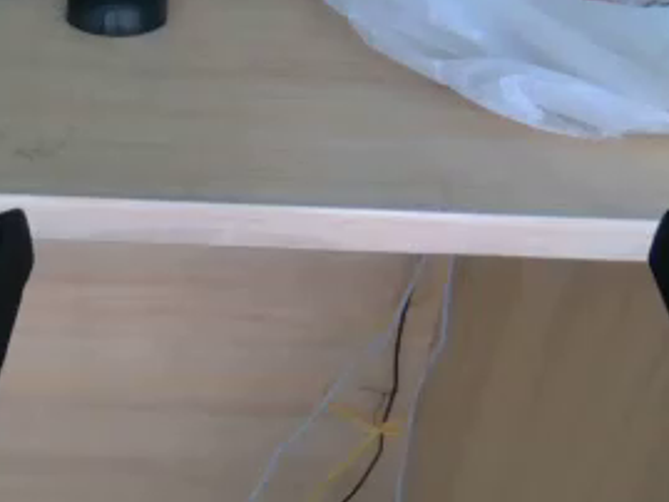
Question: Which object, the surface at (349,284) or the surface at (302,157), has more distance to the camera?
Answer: The surface at (349,284)

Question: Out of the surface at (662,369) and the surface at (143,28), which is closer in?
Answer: The surface at (143,28)

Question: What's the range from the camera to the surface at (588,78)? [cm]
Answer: 35.6 cm

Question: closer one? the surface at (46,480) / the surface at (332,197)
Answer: The surface at (332,197)

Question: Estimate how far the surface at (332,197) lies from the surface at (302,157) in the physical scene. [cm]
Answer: 3.3 cm

